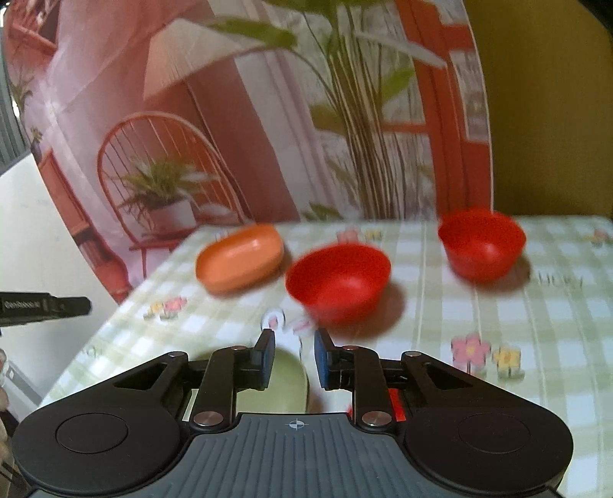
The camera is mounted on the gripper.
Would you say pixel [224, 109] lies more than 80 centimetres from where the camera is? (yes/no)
no

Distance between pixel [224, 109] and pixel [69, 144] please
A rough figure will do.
about 52 centimetres

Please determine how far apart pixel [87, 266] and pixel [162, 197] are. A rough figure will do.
about 57 centimetres

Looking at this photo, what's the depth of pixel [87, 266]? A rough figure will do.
about 91 centimetres

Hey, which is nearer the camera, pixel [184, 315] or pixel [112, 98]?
pixel [184, 315]

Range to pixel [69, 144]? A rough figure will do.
about 57 centimetres

